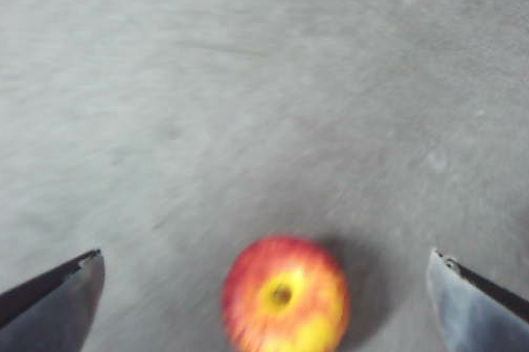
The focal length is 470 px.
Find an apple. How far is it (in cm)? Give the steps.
Position in the image: (285, 298)
Edges: (227, 276), (343, 334)
Size in pixels = √((343 − 227)² + (334 − 276)²) = 130 px
True size ≈ 6.8 cm
Depth = focal length × true size ÷ size in pixels = 470 × 6.8 ÷ 130 = 24.6 cm
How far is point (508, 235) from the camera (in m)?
0.277
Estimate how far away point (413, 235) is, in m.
0.293
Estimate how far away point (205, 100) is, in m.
0.377
